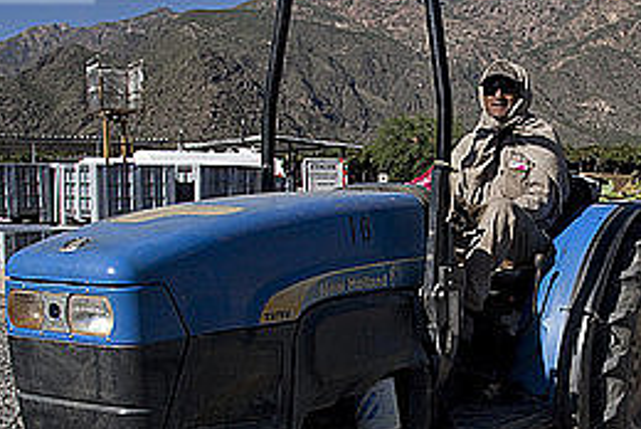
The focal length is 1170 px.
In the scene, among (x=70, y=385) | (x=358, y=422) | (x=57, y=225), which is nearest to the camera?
(x=70, y=385)

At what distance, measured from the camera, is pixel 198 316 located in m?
3.43

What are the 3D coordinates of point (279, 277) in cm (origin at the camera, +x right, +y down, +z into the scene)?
(-12, 20, 366)

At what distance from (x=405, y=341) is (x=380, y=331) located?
0.15m

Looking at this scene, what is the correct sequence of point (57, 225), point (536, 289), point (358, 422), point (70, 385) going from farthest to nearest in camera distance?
point (57, 225) → point (536, 289) → point (358, 422) → point (70, 385)

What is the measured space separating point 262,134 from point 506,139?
119cm

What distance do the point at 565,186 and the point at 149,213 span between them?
6.69 feet

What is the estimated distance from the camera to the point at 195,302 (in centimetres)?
342

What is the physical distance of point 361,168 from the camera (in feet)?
138

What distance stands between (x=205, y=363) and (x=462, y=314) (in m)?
1.39

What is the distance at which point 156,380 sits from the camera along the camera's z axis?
11.0 ft

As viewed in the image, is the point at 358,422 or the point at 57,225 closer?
the point at 358,422

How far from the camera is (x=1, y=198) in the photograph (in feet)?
58.5

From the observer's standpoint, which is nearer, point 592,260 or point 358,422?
point 358,422

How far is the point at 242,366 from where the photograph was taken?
140 inches

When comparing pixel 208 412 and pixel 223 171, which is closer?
pixel 208 412

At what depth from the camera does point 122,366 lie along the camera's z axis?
3.32 metres

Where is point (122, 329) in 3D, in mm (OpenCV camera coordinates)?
(-543, 319, 3310)

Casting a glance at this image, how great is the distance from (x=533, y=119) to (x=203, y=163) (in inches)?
513

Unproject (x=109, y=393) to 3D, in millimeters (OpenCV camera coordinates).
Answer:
(-588, 504, 3354)

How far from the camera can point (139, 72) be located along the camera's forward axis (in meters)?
18.3

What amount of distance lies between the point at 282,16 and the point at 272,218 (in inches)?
45.5

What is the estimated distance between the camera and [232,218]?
371cm
